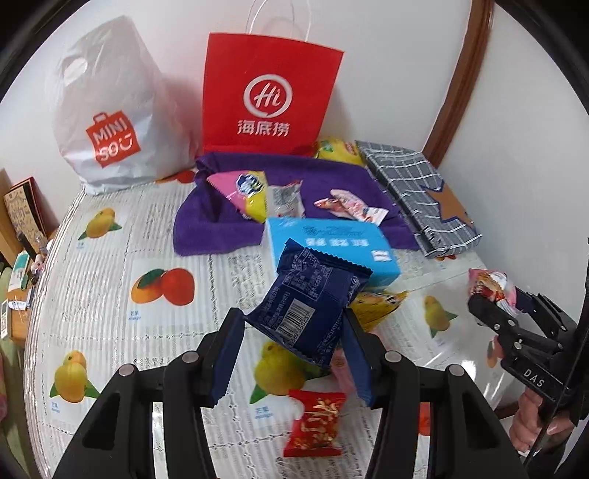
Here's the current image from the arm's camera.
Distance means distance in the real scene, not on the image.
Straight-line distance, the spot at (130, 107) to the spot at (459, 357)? 61.5 cm or so.
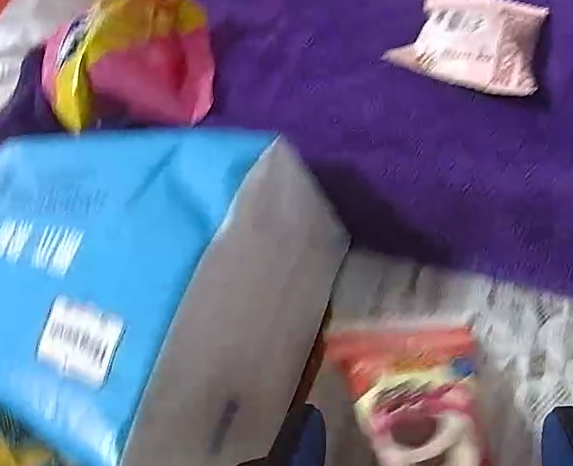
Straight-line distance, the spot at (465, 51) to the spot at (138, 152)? 11.7 cm or so.
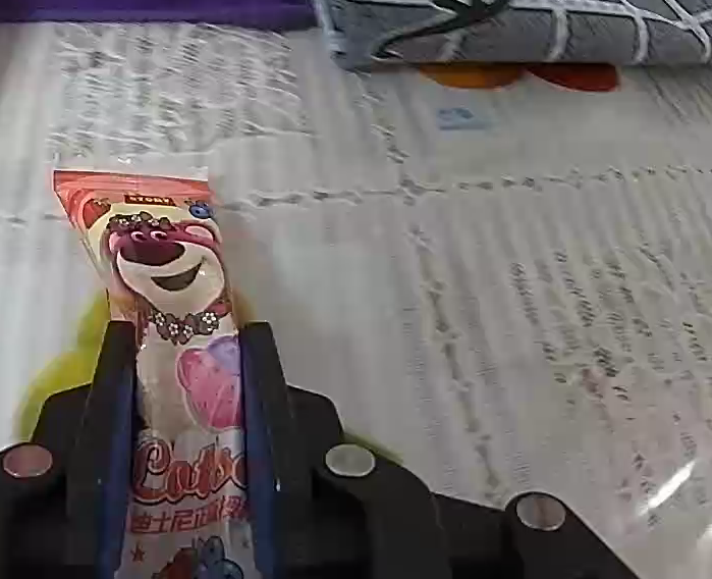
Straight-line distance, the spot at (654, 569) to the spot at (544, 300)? 7.2 cm or so.
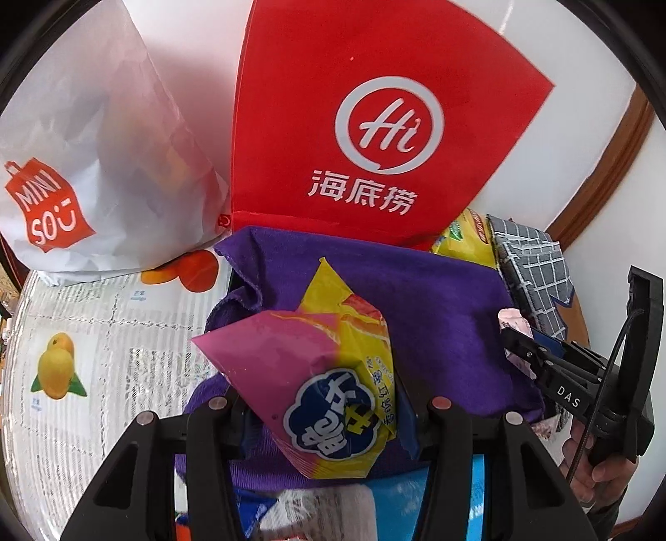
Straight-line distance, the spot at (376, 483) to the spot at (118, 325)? 23.6 cm or so.
